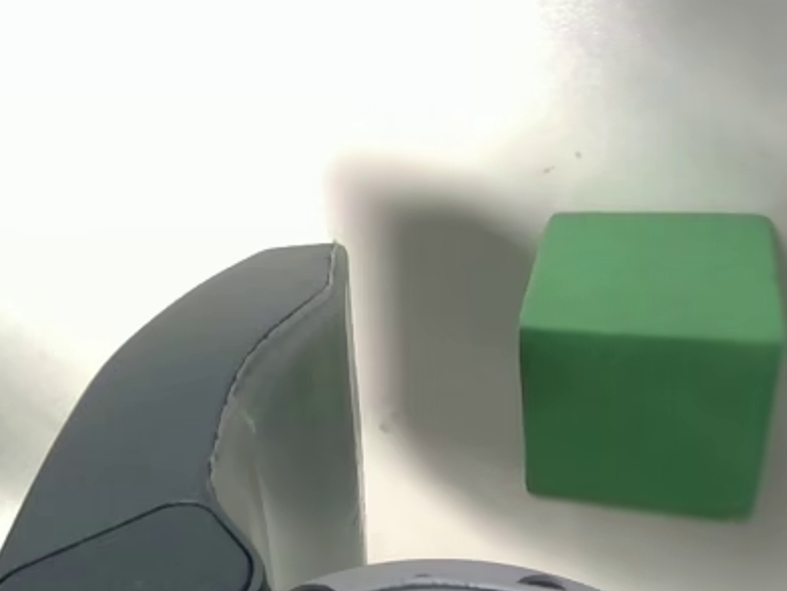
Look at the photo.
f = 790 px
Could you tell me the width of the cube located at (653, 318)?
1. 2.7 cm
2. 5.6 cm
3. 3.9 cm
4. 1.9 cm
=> 3. 3.9 cm
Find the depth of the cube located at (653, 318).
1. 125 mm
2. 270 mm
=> 1. 125 mm
